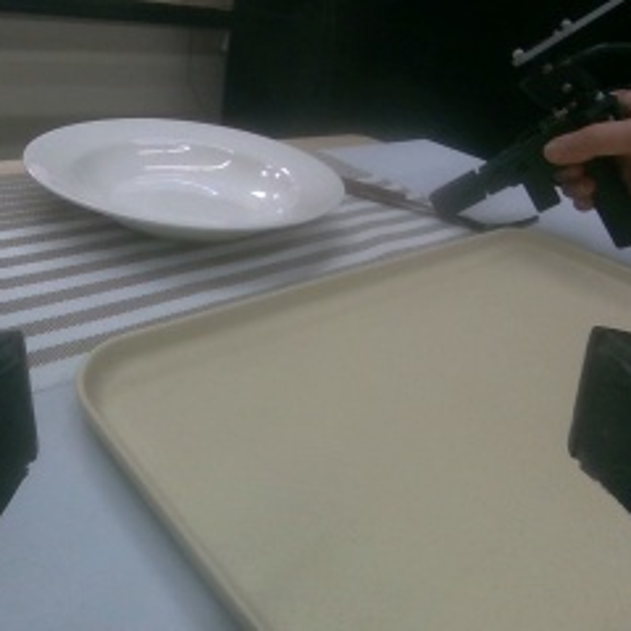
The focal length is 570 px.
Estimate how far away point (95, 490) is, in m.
0.192
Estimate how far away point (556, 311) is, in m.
0.349
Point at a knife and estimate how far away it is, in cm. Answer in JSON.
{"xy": [385, 195], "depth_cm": 49.8}
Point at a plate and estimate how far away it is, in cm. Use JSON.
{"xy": [182, 169], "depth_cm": 45.0}
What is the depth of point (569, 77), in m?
0.393
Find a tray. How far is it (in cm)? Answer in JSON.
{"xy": [421, 435], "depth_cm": 23.5}
